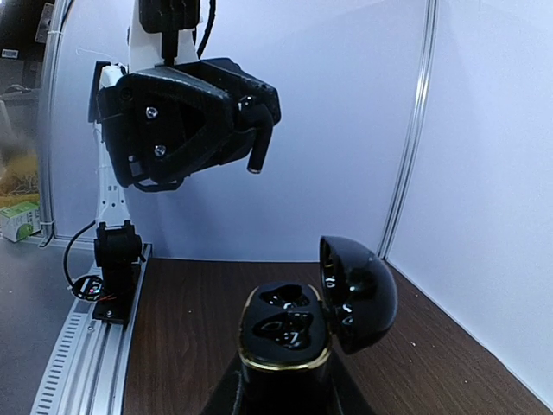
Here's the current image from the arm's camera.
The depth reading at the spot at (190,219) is 73.5 cm.
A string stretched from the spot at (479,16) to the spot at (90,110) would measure 95.4 cm.
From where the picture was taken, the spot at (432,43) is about 74.0 cm away.
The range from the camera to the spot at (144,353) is 38.9 cm.
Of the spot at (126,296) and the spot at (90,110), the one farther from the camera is the spot at (126,296).
